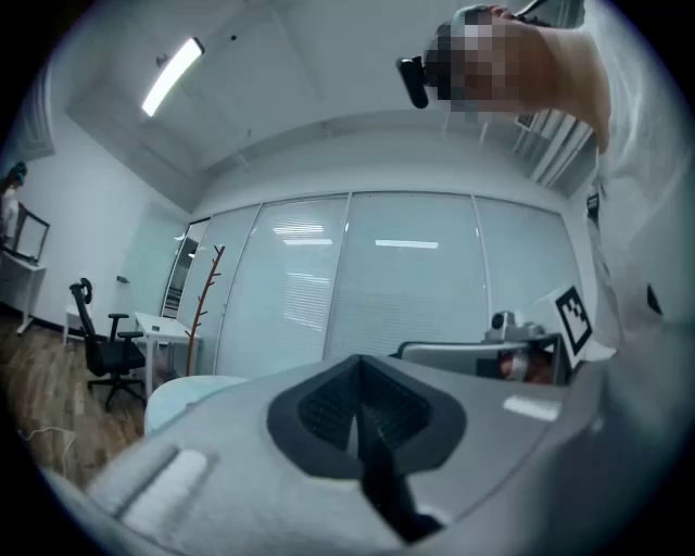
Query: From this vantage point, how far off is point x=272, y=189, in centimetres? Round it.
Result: 172 cm.
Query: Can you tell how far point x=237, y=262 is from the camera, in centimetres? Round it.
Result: 151 cm or so.
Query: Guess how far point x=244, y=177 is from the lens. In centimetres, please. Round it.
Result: It's 202 cm away.
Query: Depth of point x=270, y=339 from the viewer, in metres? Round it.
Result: Estimated at 1.18 m.
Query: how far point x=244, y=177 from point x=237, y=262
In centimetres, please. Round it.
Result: approx 152 cm
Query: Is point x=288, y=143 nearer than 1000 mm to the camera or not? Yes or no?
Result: no
